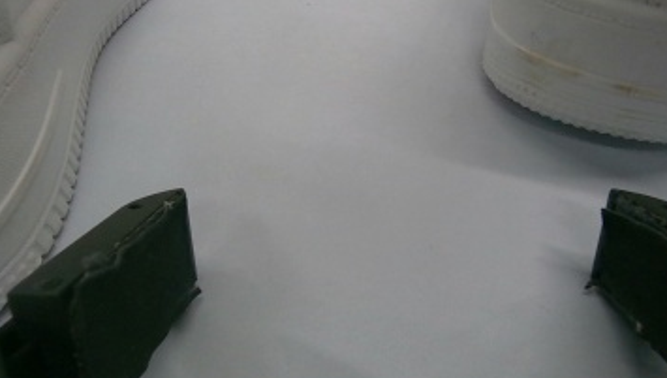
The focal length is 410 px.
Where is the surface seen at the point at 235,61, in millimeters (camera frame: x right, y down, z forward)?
(-37, -48, 156)

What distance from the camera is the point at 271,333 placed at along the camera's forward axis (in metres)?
0.09

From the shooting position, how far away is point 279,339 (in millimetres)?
92

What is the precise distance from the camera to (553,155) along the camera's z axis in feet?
0.40

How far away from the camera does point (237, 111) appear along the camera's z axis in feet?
0.45

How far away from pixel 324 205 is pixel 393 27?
0.09 metres

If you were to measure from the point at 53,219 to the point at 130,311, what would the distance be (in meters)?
0.06

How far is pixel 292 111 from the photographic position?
0.449ft

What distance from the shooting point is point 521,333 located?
0.293 ft

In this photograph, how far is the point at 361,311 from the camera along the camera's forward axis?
95mm

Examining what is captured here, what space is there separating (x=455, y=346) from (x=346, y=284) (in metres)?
0.03

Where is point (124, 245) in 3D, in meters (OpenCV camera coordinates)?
(-0.033, 0.009, 0.066)

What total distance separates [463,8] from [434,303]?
0.446ft

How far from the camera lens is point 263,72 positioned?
0.15m

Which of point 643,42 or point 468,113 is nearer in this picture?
point 643,42

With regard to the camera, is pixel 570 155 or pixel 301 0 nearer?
pixel 570 155

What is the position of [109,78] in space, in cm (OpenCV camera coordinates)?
(-8.1, -4.1, 15.2)

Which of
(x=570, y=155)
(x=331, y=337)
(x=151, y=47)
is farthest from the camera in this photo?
(x=151, y=47)

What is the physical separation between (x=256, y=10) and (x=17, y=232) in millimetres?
126

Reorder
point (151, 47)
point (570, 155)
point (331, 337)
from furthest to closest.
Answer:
point (151, 47) → point (570, 155) → point (331, 337)

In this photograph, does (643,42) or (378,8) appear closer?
(643,42)

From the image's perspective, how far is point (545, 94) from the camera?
117 millimetres

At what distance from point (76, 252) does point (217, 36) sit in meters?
0.12
